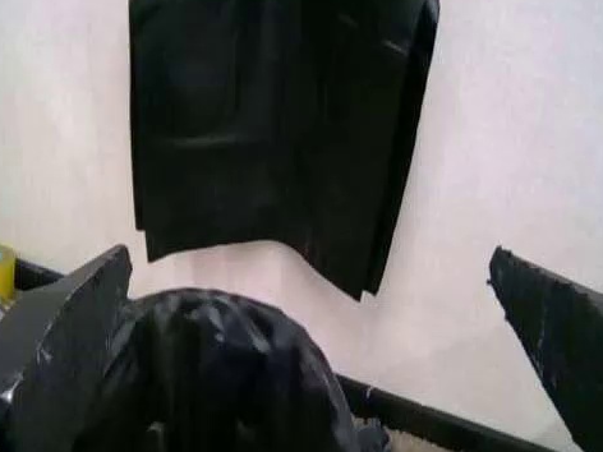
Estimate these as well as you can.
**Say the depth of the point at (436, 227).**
About 51.5 cm.

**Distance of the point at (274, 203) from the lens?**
About 53.3 cm.

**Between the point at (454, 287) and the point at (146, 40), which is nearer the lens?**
It looks like the point at (146, 40) is nearer.

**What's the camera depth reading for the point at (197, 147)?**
Approximately 46.6 cm.

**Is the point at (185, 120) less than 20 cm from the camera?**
no

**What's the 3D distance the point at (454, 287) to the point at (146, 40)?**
It's about 42.1 cm.

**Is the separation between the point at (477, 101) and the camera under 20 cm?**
no

